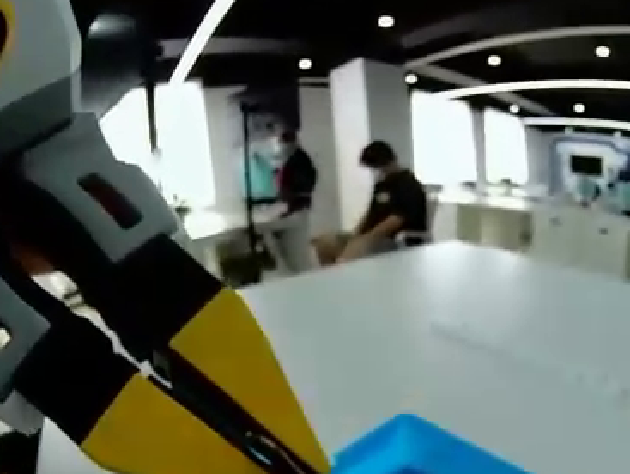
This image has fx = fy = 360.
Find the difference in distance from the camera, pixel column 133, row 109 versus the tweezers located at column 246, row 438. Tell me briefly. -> Pixel column 133, row 109 is 117.2 inches farther back.
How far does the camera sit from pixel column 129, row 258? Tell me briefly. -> Estimated at 3.1 inches.
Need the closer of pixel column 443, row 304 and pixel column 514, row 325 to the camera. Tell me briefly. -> Pixel column 514, row 325 is closest.
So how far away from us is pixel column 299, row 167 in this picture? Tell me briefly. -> Around 94.0 inches.
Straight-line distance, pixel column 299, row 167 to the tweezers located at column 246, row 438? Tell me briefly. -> I'd say 93.5 inches.
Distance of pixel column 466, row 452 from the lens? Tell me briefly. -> Looks like 8.1 inches.
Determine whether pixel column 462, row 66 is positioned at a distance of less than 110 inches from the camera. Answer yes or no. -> No
